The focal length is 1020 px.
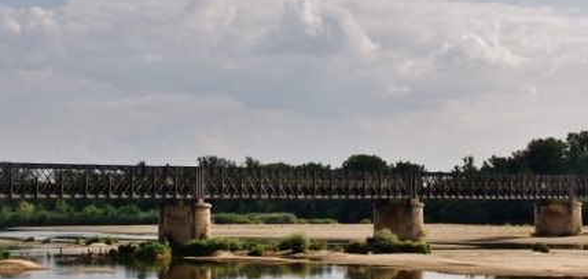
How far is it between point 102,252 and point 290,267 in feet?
58.0

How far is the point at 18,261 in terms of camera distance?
6516 centimetres

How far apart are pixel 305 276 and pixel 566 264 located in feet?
55.7

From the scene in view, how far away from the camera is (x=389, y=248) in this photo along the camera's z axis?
78694 mm

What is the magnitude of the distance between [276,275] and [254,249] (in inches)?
704

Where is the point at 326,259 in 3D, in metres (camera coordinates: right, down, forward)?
(2.29, 8.49, 72.48)

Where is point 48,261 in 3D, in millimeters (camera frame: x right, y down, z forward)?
(-16602, 8274, 69227)

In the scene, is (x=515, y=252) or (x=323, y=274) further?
(x=515, y=252)

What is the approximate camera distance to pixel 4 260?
65.7m

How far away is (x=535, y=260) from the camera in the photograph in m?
67.4

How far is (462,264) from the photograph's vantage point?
2551 inches

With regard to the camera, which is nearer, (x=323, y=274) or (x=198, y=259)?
(x=323, y=274)

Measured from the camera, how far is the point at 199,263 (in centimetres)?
6997

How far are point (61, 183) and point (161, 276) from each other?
995 inches

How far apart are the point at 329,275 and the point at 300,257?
1606cm

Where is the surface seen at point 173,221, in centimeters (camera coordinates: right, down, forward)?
(-942, 646, 8002)

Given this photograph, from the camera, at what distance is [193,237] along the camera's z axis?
79.6 m

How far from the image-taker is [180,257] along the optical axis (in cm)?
7556

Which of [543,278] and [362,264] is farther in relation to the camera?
[362,264]

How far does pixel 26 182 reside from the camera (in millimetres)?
77968

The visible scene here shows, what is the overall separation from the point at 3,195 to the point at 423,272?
3366 centimetres
